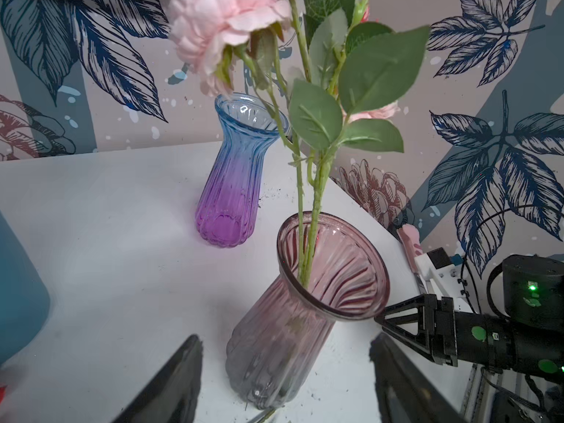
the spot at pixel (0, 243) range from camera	20.1 centimetres.
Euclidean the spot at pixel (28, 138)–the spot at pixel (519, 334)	76.8 centimetres.
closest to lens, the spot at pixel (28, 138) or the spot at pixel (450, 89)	The spot at pixel (28, 138).
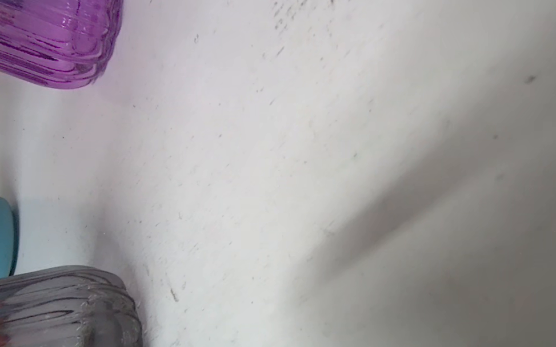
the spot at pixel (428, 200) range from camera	10.5 centimetres.
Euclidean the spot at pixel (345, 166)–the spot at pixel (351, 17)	4.7 centimetres.
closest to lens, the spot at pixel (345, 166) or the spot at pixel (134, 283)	The spot at pixel (345, 166).
